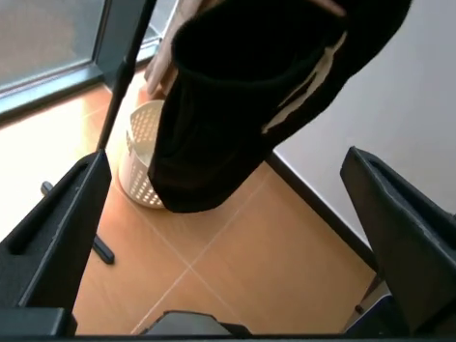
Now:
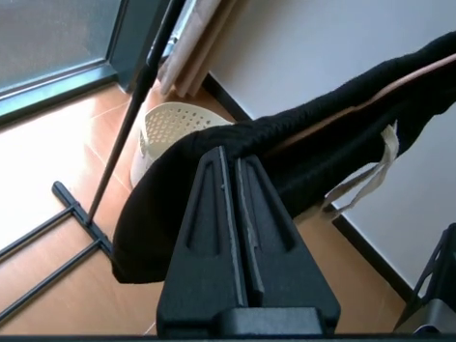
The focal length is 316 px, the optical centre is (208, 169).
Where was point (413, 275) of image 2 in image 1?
hidden
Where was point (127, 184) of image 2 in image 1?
[115, 182]
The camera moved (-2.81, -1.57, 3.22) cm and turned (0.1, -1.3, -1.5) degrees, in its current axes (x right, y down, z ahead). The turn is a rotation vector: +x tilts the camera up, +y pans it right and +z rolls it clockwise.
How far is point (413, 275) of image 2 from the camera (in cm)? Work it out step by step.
In image 1: hidden, so can't triangulate
Estimated depth ≈ 152.7 cm
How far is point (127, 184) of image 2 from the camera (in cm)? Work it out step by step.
In image 1: (115, 182)
Lens distortion: small
Corrected for the turn = (115, 182) rotated by (-0.1, 1.3, 1.5) degrees = (122, 180)
Shift in x = 122 - 127 = -5 px, too small to triangulate
Estimated depth ≈ 144.0 cm
